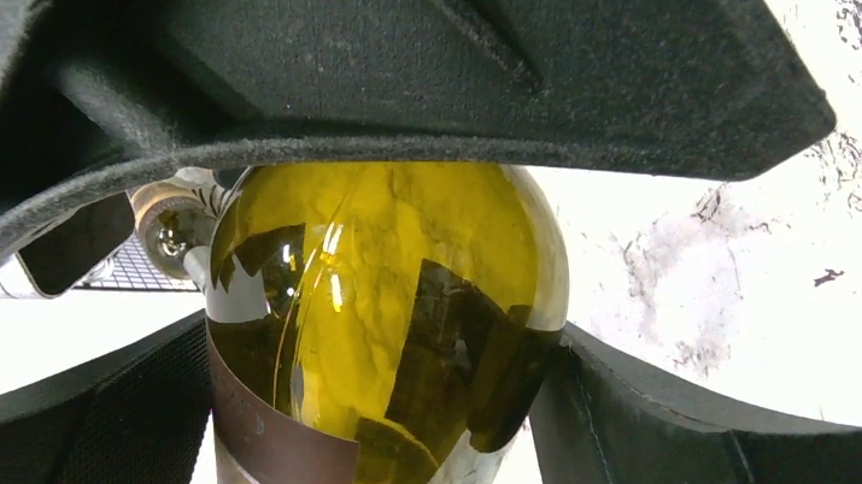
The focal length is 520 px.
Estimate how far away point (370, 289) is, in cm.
8.2
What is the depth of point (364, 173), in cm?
8.2
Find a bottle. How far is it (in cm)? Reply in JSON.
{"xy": [388, 283], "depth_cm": 8.2}
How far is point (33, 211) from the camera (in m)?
0.071
